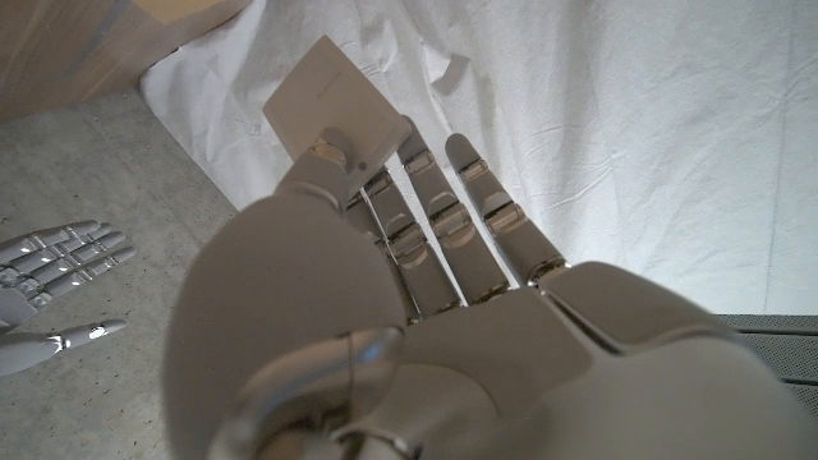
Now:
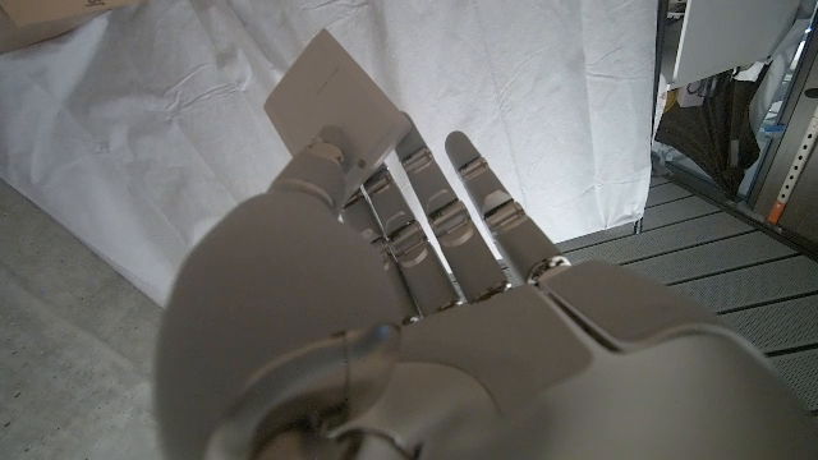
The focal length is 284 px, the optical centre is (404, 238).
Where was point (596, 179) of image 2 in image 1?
out of view
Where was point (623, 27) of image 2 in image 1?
out of view
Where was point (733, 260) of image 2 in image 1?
out of view
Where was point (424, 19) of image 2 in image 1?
out of view
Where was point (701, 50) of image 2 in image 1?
out of view
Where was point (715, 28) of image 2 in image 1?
out of view
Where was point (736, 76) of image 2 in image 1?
out of view
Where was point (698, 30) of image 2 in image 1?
out of view
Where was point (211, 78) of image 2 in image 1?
[353, 58]
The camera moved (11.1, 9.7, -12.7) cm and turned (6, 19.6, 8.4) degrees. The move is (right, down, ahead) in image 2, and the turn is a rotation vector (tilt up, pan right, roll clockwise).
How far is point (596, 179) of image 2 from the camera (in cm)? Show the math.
In image 1: out of view, so can't triangulate
Depth ≈ 85.5 cm
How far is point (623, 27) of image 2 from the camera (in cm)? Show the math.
In image 1: out of view, so can't triangulate
Depth ≈ 64.5 cm
